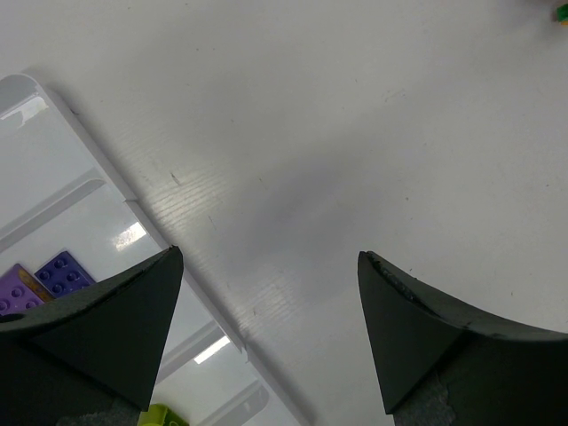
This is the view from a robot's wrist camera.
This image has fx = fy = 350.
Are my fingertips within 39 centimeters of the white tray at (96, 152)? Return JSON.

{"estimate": true}

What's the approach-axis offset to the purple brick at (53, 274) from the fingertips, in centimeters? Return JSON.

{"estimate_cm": 7.5}

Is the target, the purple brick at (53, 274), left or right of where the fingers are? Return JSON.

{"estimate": "left"}

